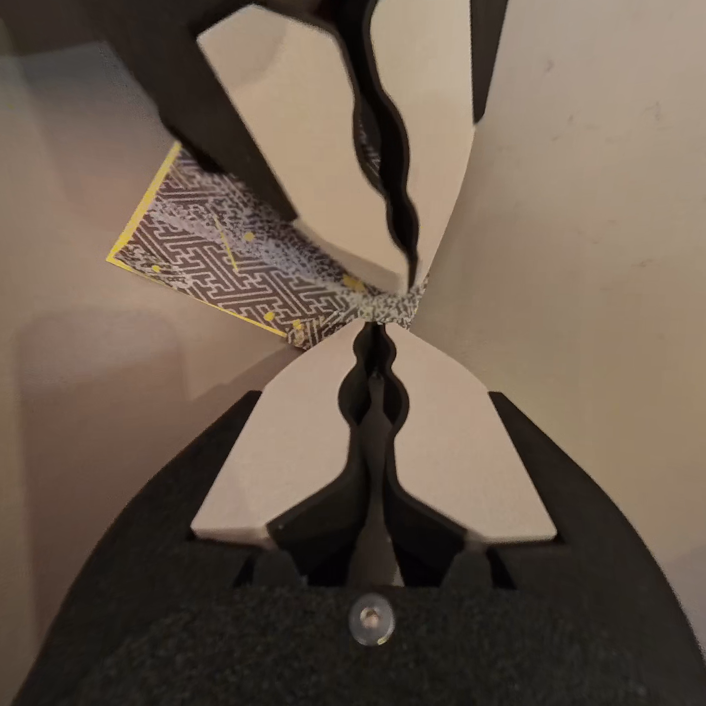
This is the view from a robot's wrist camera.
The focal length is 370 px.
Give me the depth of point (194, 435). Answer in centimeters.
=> approx. 13.5 cm
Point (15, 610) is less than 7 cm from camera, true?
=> no
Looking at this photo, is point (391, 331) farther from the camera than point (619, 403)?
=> no
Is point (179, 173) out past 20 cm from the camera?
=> no
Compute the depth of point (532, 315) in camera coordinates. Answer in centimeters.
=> approx. 15.2 cm
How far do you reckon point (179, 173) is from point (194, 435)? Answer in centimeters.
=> approx. 9.8 cm
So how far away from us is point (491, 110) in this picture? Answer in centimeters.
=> approx. 16.4 cm
